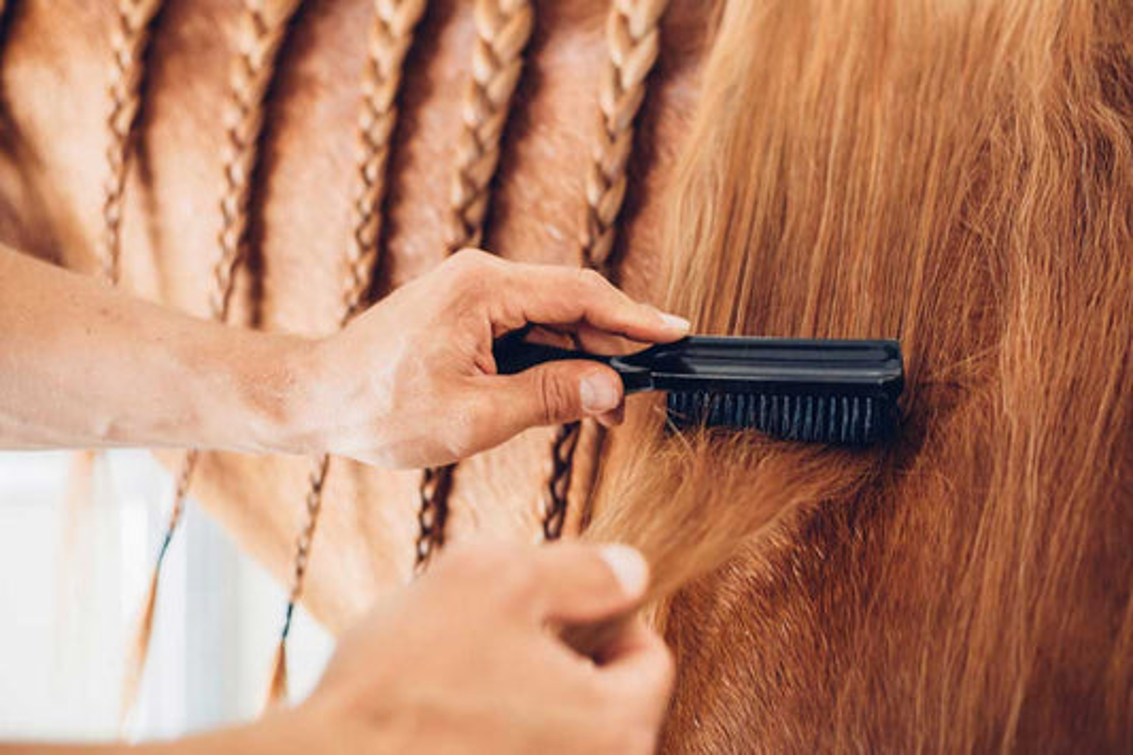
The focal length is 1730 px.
What's the distance from my viewpoint to the spot at (806, 592) in centimeters? Just the number.
69.9

How far does the camera sit from the black brush in centimeters? Just the number.
72.2

How far does the spot at (638, 511) lie from the point of view of this shot in centimeters? Just the number.
71.4

